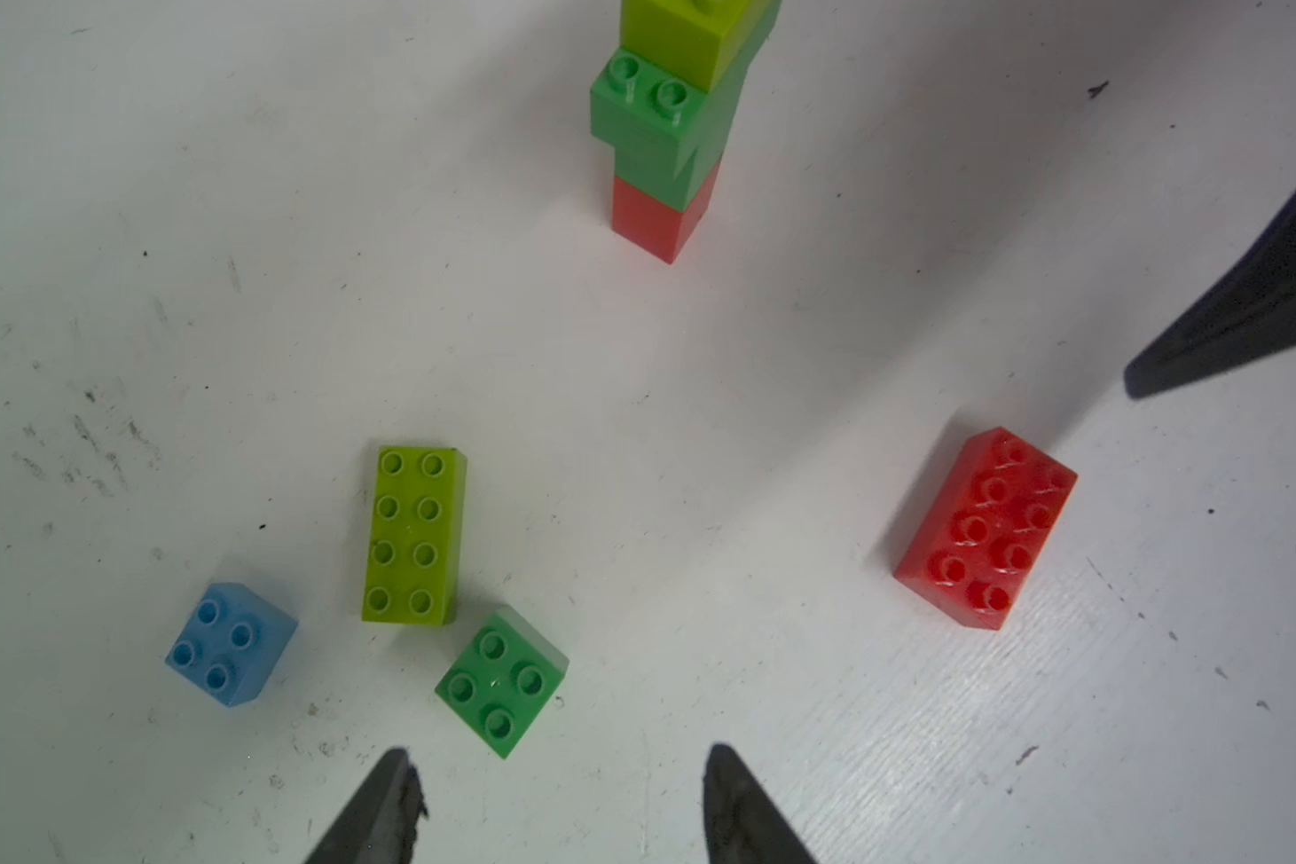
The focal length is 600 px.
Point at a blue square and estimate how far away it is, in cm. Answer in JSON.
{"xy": [232, 640], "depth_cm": 22.2}
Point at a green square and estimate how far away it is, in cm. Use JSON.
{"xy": [422, 478], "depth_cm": 23.3}
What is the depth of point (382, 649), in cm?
24.0
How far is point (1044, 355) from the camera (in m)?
0.248
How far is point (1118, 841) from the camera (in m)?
0.211
